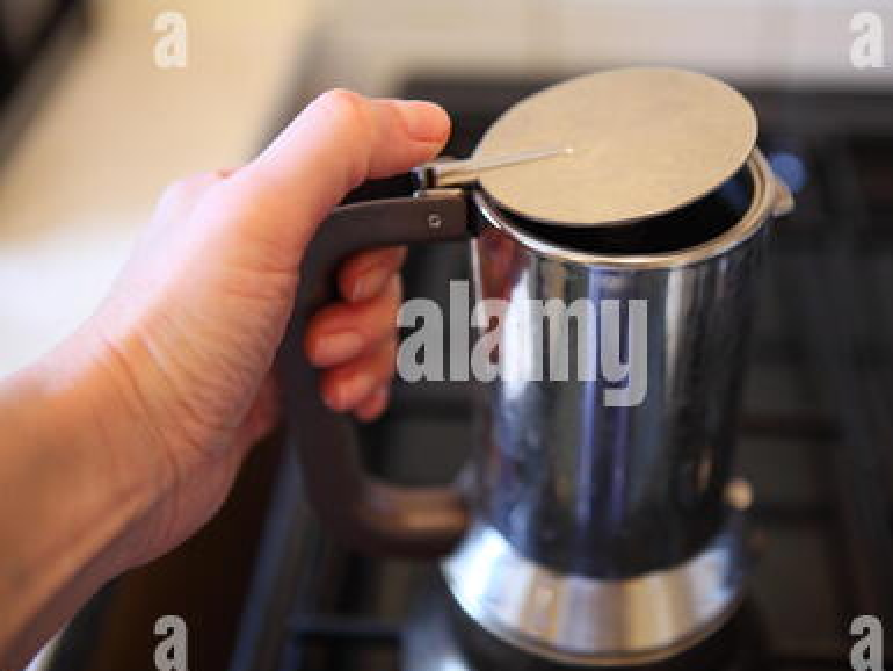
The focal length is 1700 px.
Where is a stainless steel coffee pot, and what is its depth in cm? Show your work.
Location: (569, 439)
Opposite edges: (532, 653), (634, 68)
Size in the image = √((634 - 532)² + (653 - 68)²) = 594 px
Physical size ≈ 16.2 cm
Distance = focal length · physical size / size in the image = 1700 · 16.2 / 594 = 46.4 cm
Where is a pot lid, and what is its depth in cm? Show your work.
Location: (618, 147)
Opposite edges: (481, 175), (754, 121)
Size in the image = √((754 - 481)² + (175 - 121)²) = 278 px
Physical size ≈ 7.3 cm
Distance = focal length · physical size / size in the image = 1700 · 7.3 / 278 = 44.6 cm
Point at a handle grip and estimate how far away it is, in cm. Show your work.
Location: (337, 433)
Opposite edges: (365, 205), (365, 549)
Size in the image = 549 - 205 = 344 px
Physical size ≈ 10.2 cm
Distance = focal length · physical size / size in the image = 1700 · 10.2 / 344 = 50.4 cm
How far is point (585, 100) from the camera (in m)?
0.47
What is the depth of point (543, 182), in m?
0.44
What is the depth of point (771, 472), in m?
0.61
